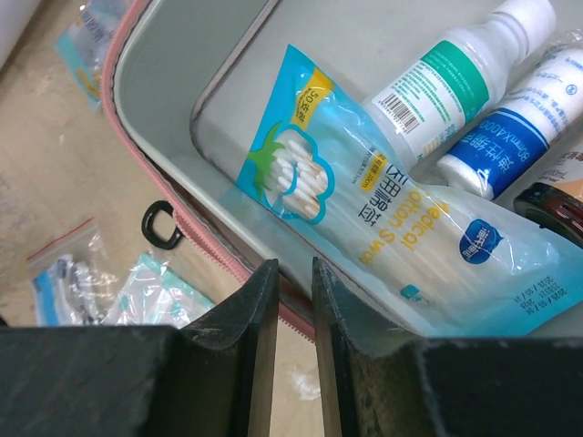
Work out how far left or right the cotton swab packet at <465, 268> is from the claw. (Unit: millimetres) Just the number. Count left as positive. -81
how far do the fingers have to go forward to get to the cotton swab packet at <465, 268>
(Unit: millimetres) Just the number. 11
